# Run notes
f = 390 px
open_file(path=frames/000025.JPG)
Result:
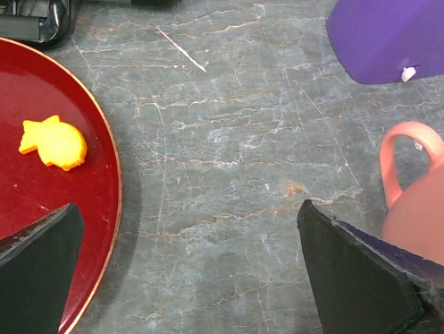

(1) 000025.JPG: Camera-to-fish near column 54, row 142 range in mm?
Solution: 288 mm
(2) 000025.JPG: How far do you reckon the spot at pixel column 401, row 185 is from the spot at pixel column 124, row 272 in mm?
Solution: 237 mm
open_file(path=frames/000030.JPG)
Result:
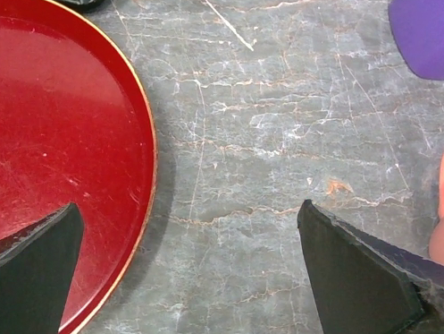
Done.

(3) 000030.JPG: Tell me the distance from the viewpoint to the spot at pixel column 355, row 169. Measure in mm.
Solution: 307 mm
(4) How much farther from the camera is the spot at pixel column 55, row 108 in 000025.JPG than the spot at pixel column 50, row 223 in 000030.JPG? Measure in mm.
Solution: 203 mm
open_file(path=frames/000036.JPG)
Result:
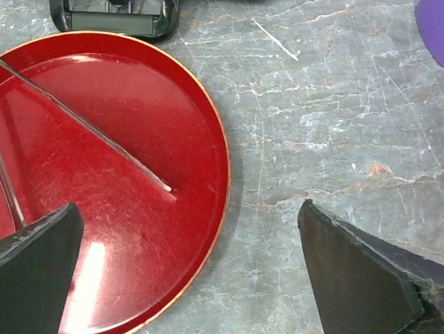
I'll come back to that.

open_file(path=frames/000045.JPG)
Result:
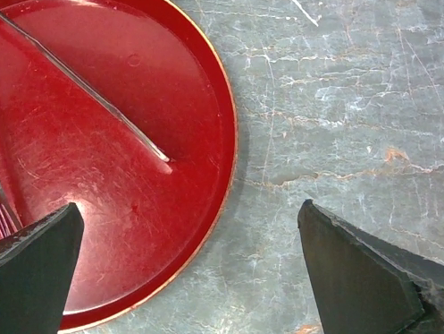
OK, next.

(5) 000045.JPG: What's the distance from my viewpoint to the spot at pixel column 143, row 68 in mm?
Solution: 336 mm
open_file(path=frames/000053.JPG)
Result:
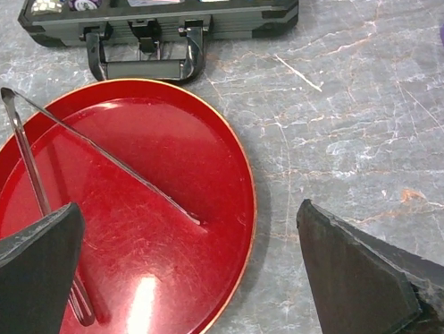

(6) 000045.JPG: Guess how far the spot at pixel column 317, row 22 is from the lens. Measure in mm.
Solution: 360 mm
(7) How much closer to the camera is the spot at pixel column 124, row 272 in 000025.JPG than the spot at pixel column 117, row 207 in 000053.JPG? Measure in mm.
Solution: 112 mm
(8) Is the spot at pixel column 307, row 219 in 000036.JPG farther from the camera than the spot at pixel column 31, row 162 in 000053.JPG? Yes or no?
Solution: no
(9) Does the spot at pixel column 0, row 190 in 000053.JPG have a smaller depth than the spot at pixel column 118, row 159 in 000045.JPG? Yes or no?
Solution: no
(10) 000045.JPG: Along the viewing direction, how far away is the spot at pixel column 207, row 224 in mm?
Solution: 293 mm
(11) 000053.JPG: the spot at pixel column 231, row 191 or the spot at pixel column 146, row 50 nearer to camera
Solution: the spot at pixel column 231, row 191
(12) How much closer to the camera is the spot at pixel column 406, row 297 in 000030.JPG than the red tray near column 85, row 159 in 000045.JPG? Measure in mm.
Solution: 236 mm
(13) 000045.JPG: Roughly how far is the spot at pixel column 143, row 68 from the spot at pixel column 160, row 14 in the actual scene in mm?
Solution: 50 mm
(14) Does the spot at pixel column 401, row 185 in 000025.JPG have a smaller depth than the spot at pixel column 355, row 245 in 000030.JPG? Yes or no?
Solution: no
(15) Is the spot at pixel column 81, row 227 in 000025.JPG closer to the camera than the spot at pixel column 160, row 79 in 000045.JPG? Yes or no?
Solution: yes
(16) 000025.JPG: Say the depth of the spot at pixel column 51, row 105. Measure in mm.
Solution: 318 mm
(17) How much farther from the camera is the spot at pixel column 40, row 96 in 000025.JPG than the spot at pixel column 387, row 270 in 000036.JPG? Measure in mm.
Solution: 234 mm
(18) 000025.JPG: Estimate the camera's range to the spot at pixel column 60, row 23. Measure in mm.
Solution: 331 mm
